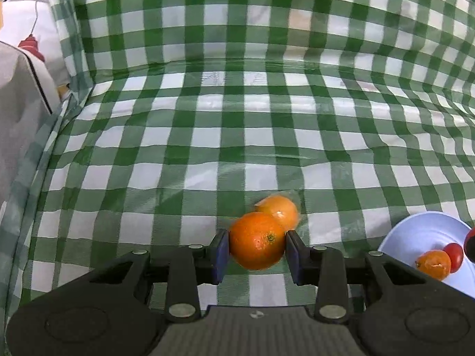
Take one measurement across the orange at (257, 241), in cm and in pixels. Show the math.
Physical size ≈ 3.4 cm
Edge pixels: (257, 211), (257, 269)
Size in the image = 269 - 211 = 58 px
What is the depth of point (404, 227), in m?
0.23
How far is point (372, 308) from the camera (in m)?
0.06
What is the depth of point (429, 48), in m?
0.35
